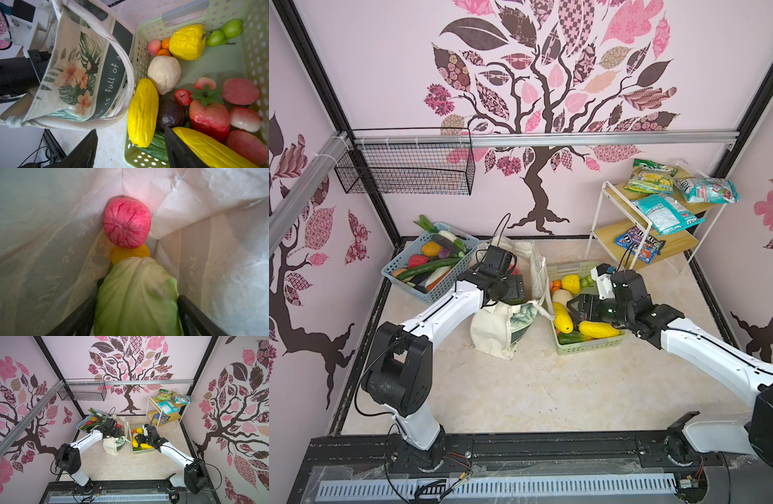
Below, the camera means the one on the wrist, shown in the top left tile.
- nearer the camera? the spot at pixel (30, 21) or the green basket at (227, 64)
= spot at pixel (30, 21)
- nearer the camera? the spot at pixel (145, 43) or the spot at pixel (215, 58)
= spot at pixel (215, 58)
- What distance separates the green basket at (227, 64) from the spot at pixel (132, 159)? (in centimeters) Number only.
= 25.8
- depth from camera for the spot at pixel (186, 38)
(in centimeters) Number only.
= 18.7
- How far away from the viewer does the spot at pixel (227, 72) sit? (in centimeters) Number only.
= 18.7
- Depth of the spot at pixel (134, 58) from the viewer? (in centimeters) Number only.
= 22.4
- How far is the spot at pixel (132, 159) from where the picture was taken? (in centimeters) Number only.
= 18.3
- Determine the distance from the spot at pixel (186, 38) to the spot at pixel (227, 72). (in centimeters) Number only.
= 10.4
